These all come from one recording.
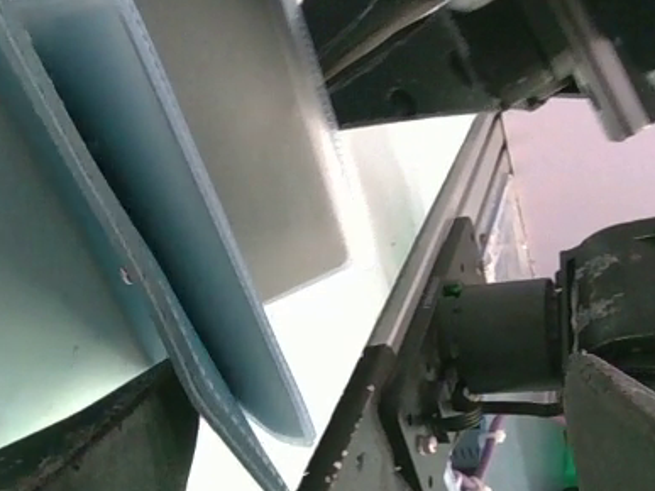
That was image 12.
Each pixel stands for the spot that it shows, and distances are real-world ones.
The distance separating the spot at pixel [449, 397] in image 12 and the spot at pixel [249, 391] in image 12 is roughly twenty-four centimetres.
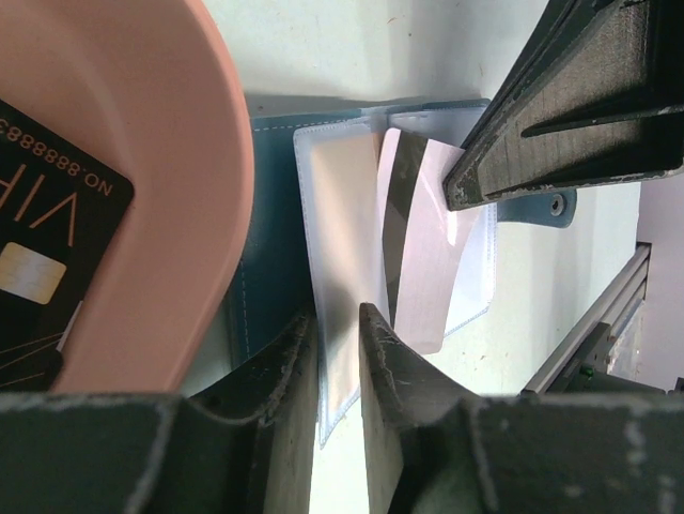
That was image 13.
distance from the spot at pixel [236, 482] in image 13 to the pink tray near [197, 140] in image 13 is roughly six centimetres
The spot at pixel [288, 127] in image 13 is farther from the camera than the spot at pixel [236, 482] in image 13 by nine centimetres.
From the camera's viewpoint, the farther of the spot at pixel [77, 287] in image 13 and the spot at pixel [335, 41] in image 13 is the spot at pixel [335, 41] in image 13.
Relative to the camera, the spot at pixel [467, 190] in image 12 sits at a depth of fifty-two centimetres.
